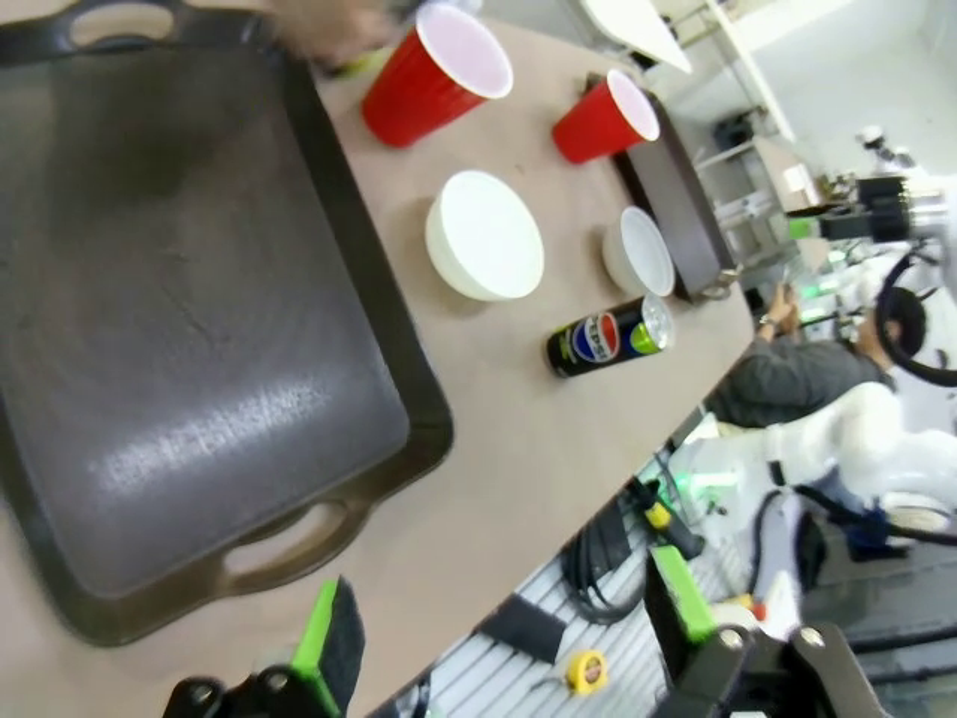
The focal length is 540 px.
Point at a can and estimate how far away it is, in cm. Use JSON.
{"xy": [633, 329], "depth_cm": 43.1}
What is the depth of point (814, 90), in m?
3.29
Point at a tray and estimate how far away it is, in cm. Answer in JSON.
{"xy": [217, 374], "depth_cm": 30.1}
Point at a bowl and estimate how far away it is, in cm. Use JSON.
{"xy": [483, 238], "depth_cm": 42.9}
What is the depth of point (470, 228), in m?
0.42
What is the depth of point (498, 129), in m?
0.56
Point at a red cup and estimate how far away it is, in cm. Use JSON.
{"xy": [450, 66], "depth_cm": 36.5}
